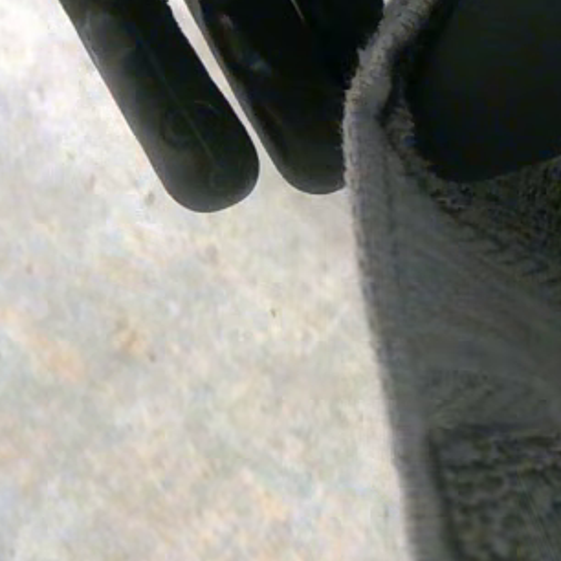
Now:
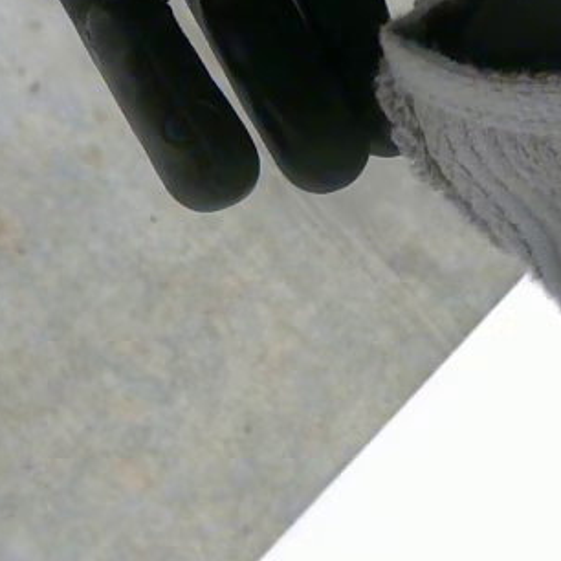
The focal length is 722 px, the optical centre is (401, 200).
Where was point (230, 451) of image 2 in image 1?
[371, 539]
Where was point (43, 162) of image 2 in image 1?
[165, 269]
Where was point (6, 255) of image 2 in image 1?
[140, 364]
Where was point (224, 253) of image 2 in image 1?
[344, 339]
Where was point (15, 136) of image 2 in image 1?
[138, 247]
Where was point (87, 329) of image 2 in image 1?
[222, 428]
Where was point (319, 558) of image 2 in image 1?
out of view
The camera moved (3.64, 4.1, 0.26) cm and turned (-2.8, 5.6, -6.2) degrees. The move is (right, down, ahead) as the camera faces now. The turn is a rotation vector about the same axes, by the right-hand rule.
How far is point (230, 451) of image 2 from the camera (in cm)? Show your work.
In image 1: (371, 539)
Lens distortion: small
Corrected for the turn = (371, 539) rotated by (2.8, -5.6, 6.2) degrees = (267, 492)
Shift in y = 492 − 451 = 41 px
Pixels from centre = 492 − 200 = 292 px
Depth = (focal length × move down − pixels from centre × move ahead) ÷ shift = (722 × 4.1 − 292 × 0.26) ÷ 41 = (2960.2 − 75.92) ÷ 41 = 2884.28 ÷ 41 = 70.3 cm
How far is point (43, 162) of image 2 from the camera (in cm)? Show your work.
In image 1: (165, 269)
Lens distortion: small
Corrected for the turn = (165, 269) rotated by (2.8, -5.6, 6.2) degrees = (80, 205)
Shift in y = 205 − 162 = 43 px
Pixels from centre = 205 − 200 = 5 px
Depth = (focal length × move down − pixels from centre × move ahead) ÷ shift = (722 × 4.1 − 5 × 0.26) ÷ 43 = (2960.2 − 1.3) ÷ 43 = 2958.9 ÷ 43 = 68.8 cm
